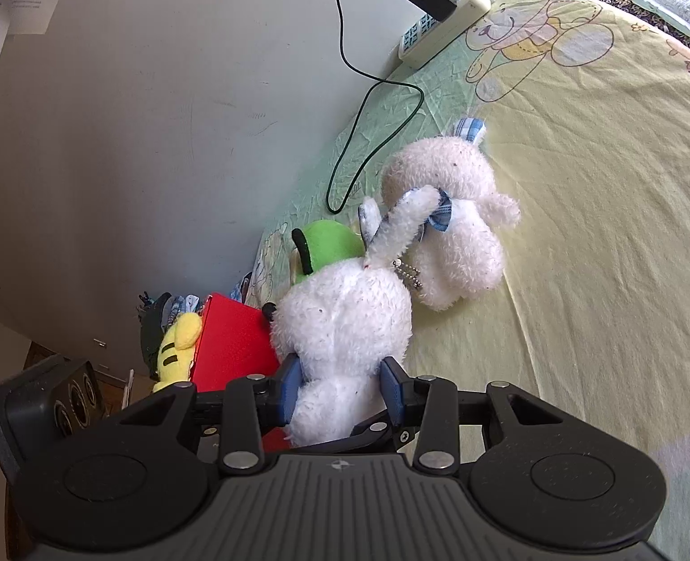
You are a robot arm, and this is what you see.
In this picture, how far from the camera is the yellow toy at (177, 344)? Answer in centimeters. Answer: Looks like 25.5cm.
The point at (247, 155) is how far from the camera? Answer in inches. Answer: Approximately 25.4in.
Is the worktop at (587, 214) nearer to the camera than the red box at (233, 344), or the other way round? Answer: Pretty sure it's the worktop.
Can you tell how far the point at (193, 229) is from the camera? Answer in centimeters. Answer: That's 83.1cm.
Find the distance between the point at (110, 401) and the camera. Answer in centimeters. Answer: Roughly 213.2cm.
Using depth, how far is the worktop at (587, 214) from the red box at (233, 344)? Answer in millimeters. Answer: 287mm
